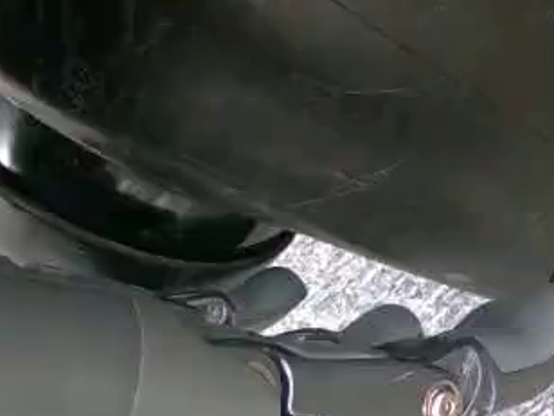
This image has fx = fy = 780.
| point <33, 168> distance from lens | 6 inches |
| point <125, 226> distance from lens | 6 inches |
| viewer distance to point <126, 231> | 7 inches |
